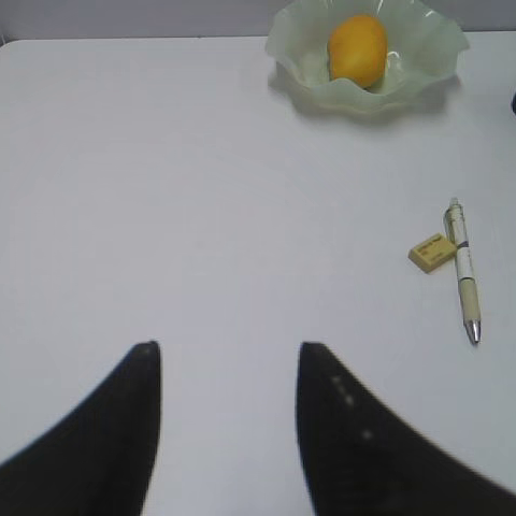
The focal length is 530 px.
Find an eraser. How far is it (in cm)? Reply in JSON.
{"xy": [436, 249], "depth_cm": 42.9}
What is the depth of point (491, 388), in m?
0.363
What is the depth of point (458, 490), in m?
0.066
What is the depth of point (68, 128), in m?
0.573
